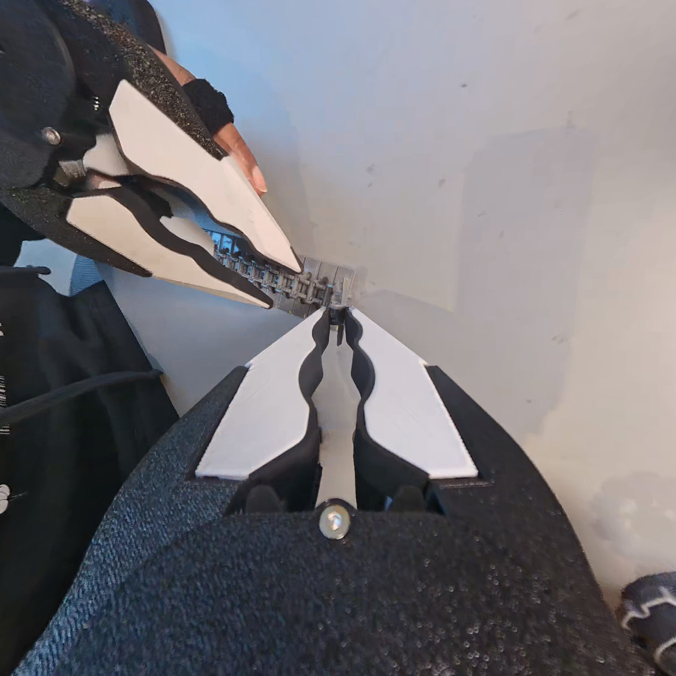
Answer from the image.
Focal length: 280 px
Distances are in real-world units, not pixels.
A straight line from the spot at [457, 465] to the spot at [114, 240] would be 6.9 in long.
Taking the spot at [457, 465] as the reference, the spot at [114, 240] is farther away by 2.9 in.
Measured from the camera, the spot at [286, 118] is 6.9 in away.
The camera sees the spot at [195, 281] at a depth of 6.1 in.
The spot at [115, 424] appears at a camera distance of 9.4 in.
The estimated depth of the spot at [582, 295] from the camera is 4.8 in.
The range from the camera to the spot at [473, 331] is 5.6 in.
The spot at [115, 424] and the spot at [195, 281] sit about 6.8 in from each other.
